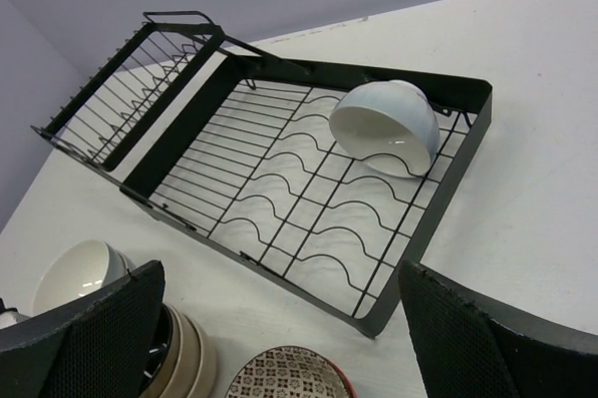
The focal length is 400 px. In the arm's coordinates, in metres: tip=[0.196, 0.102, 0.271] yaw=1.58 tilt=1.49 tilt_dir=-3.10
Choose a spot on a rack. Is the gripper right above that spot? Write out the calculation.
Rack: at (249, 172)
Where the gripper would land: (398, 388)
Error right in the image ~ -0.153 m
Error up in the image ~ 0.282 m
Image right, in the arm's axes = (cos(yaw), sin(yaw)) = (cos(1.58), sin(1.58)) = (-0.009, 1.000)
Image up, in the arm's axes = (-sin(yaw), cos(yaw)) = (-1.000, -0.009)
Move = error right * image right + error up * image up = -0.153 * (-0.009, 1.000) + 0.282 * (-1.000, -0.009) = (-0.281, -0.156) m
New position = tip + move = (0.196, 0.102) + (-0.281, -0.156) = (-0.085, -0.054) m
Distance to move = sqrt((-0.281)**2 + (-0.156)**2) = 0.321 m
Lined up (within 0.02 m)? 0.321 >= 0.02, so no
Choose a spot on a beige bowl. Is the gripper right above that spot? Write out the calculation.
Beige bowl: at (175, 392)
Where the gripper would land: (398, 388)
Error right in the image ~ -0.183 m
Error up in the image ~ -0.003 m
Image right, in the arm's axes = (cos(yaw), sin(yaw)) = (cos(1.58), sin(1.58)) = (-0.009, 1.000)
Image up, in the arm's axes = (-sin(yaw), cos(yaw)) = (-1.000, -0.009)
Move = error right * image right + error up * image up = -0.183 * (-0.009, 1.000) + (-0.003) * (-1.000, -0.009) = (0.005, -0.183) m
New position = tip + move = (0.196, 0.102) + (0.005, -0.183) = (0.201, -0.081) m
Distance to move = sqrt(0.005**2 + (-0.183)**2) = 0.183 m
Lined up (within 0.02 m)? 0.183 >= 0.02, so no
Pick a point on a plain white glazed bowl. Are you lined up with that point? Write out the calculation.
Plain white glazed bowl: at (384, 131)
Where the gripper would land: (398, 388)
Error right in the image ~ 0.034 m, ignoring height (the point only appears left of the landing spot because of the viewpoint)
Error up in the image ~ 0.248 m
Image right, in the arm's axes = (cos(yaw), sin(yaw)) = (cos(1.58), sin(1.58)) = (-0.009, 1.000)
Image up, in the arm's axes = (-sin(yaw), cos(yaw)) = (-1.000, -0.009)
Move = error right * image right + error up * image up = 0.034 * (-0.009, 1.000) + 0.248 * (-1.000, -0.009) = (-0.248, 0.032) m
New position = tip + move = (0.196, 0.102) + (-0.248, 0.032) = (-0.052, 0.134) m
Distance to move = sqrt((-0.248)**2 + 0.032**2) = 0.250 m
Lined up (within 0.02 m)? 0.250 >= 0.02, so no
